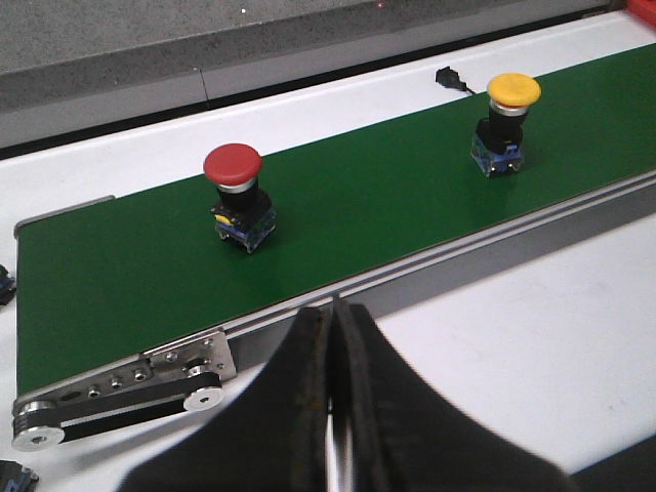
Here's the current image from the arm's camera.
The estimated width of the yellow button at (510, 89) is 3.5 cm.
